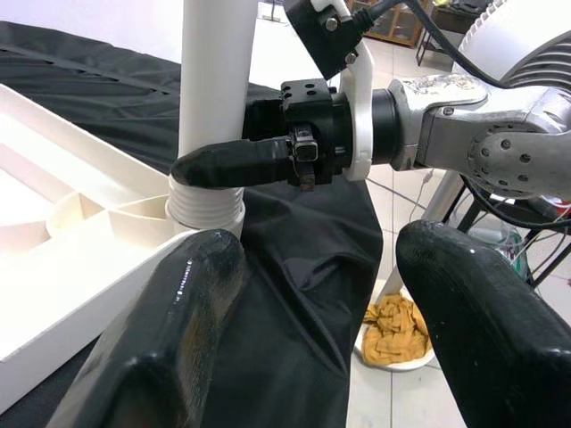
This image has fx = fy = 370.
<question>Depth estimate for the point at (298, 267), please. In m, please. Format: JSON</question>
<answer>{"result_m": 0.247}</answer>
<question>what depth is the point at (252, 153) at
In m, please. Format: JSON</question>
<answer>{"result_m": 0.202}</answer>
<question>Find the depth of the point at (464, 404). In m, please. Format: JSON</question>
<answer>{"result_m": 0.072}</answer>
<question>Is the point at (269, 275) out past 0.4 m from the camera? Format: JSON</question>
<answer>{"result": false}</answer>
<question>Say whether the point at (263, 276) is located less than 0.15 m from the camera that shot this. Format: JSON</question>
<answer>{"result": false}</answer>
